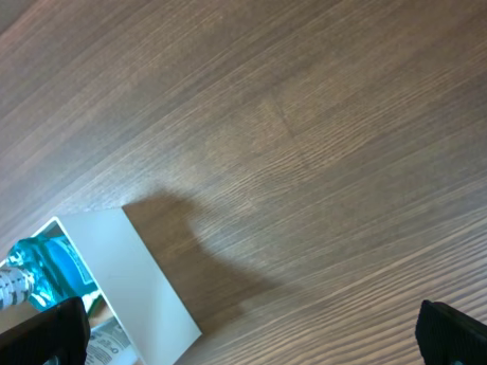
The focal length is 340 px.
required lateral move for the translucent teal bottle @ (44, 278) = left
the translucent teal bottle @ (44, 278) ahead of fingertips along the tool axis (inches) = 6.7
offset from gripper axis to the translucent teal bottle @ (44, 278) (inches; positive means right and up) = (-7.6, -5.0)
